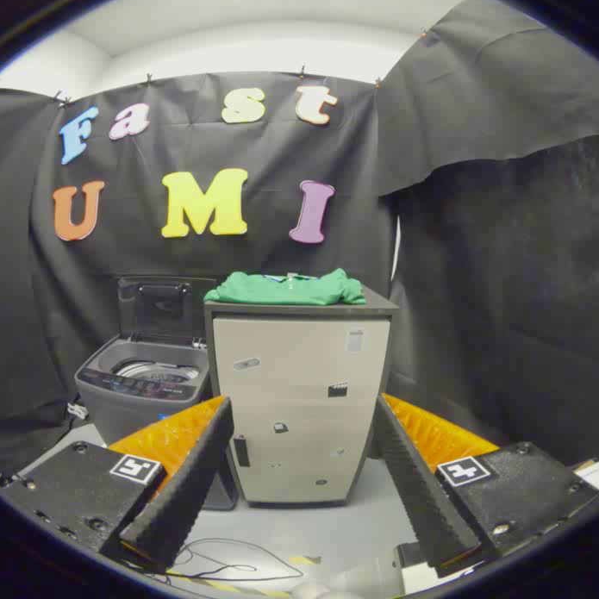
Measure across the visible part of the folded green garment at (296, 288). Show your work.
True span ≈ 33.1 cm
Edge pixels: (208, 291), (362, 286)
Span in the image = √((362 − 208)² + (291 − 286)²) = 154 px
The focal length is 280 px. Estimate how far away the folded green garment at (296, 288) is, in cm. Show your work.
Depth = focal length × true span / span in the image = 280 × 33.1 / 154 = 60.2 cm
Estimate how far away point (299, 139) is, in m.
1.015
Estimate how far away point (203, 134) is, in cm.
94.4
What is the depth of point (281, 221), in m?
1.084
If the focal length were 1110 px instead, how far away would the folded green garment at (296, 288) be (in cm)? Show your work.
Depth = focal length × true span / span in the image = 1110 × 33.1 / 154 = 238.6 cm
